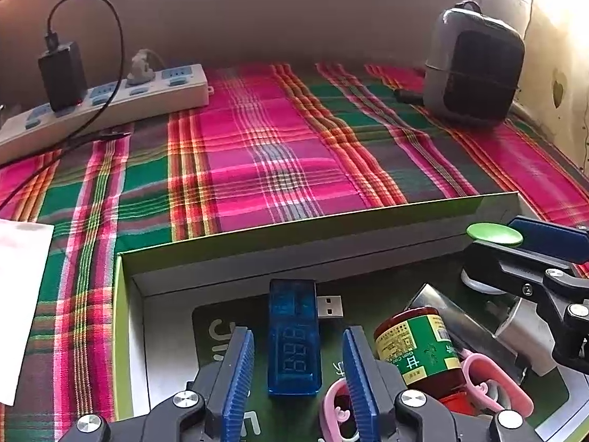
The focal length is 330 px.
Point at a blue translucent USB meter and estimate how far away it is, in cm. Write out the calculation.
Location: (294, 372)
Endpoints: (268, 337), (319, 337)
Size in pixels = 319 - 268 = 51 px
Real size ≈ 2.1 cm
Distance from the camera = focal length × real size / size in pixels = 330 × 2.1 / 51 = 13.6 cm
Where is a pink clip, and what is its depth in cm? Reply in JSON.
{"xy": [477, 369], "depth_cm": 12.7}
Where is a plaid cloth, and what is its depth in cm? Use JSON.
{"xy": [285, 143], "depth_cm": 26.1}
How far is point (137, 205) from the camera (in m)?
0.201
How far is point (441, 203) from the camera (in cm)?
17.1
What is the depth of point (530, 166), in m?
0.292
